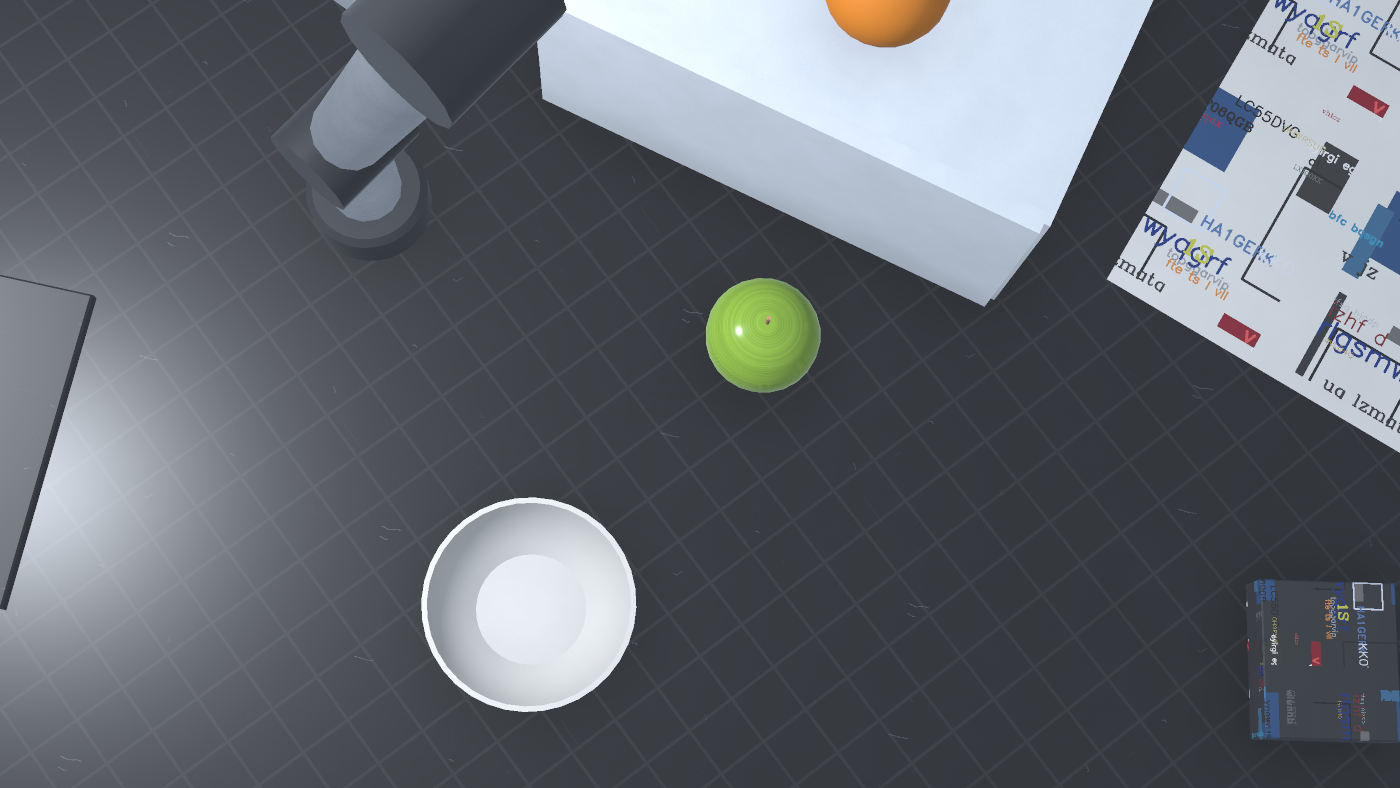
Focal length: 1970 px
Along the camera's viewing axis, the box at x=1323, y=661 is 1.100 m out.
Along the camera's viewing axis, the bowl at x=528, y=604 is 1.109 m out.
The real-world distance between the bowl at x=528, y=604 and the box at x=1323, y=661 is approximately 0.446 m.
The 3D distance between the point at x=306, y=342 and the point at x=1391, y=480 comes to 0.637 m.
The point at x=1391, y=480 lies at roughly 1.152 m from the camera.
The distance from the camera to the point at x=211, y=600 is 1.106 m.
